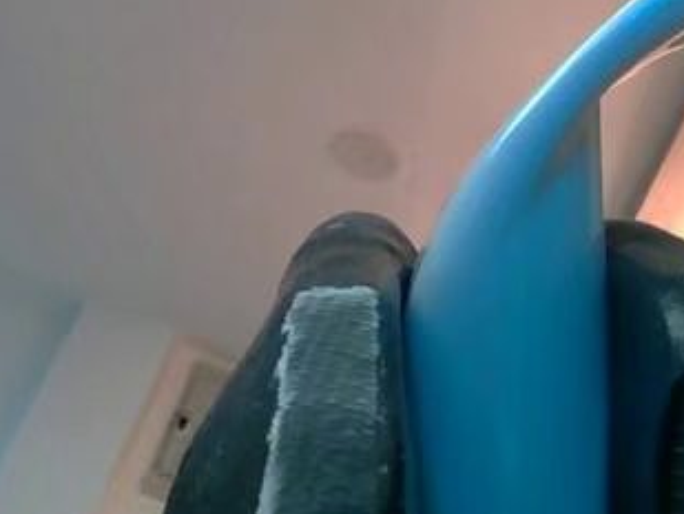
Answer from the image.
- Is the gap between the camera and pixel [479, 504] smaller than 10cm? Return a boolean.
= True
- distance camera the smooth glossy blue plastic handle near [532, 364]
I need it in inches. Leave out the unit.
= 3.0
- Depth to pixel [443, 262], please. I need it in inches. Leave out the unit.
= 3.0
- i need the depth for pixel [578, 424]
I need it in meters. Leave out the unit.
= 0.077
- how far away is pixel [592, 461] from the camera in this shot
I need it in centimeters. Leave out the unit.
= 7.8
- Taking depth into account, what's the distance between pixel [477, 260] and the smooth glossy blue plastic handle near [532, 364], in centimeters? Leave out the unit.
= 1.0
